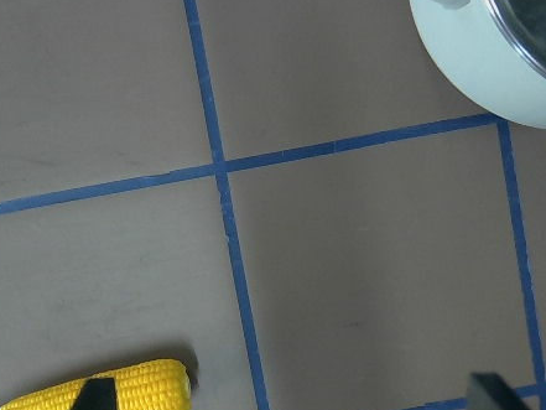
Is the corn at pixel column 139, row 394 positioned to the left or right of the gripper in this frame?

left

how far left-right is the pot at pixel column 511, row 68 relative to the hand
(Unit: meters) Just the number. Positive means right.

+0.158

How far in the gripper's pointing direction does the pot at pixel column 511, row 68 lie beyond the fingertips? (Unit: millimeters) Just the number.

213

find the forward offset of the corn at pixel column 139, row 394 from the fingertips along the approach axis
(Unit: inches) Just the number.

10.6

